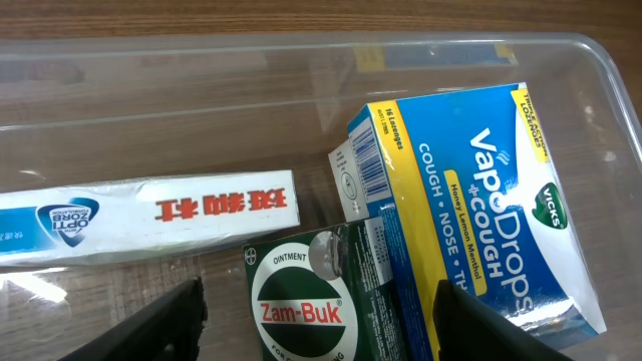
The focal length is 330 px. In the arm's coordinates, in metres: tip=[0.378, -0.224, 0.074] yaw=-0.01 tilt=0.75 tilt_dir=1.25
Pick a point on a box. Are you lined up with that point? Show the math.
Box: pixel (319, 272)
Spot straight below the gripper: (301, 290)
Error right in the image ~ 0.006 m
Error up in the image ~ 0.006 m
Image right, in the arm's axes = (cos(yaw), sin(yaw)) = (cos(-0.01), sin(-0.01)) = (1.000, -0.010)
Image up, in the arm's axes = (-sin(yaw), cos(yaw)) = (0.010, 1.000)
Move = error right * image right + error up * image up = 0.006 * (1.000, -0.010) + 0.006 * (0.010, 1.000) = (0.006, 0.006) m
Target = tip + move = (0.378, -0.224) + (0.006, 0.006) = (0.384, -0.218) m
Length of the move = sqrt(0.006**2 + 0.006**2) = 0.008 m
Lined up (within 0.02 m)? 0.008 < 0.02, so yes
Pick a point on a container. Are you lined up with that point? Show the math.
Container: pixel (125, 108)
Spot straight below the gripper: (301, 290)
Error right in the image ~ -0.084 m
Error up in the image ~ 0.085 m
Image right, in the arm's axes = (cos(yaw), sin(yaw)) = (cos(-0.01), sin(-0.01)) = (1.000, -0.010)
Image up, in the arm's axes = (-sin(yaw), cos(yaw)) = (0.010, 1.000)
Move = error right * image right + error up * image up = -0.084 * (1.000, -0.010) + 0.085 * (0.010, 1.000) = (-0.083, 0.086) m
Target = tip + move = (0.378, -0.224) + (-0.083, 0.086) = (0.295, -0.138) m
Length of the move = sqrt((-0.083)**2 + 0.086**2) = 0.120 m
Lined up (within 0.02 m)? 0.120 >= 0.02, so no
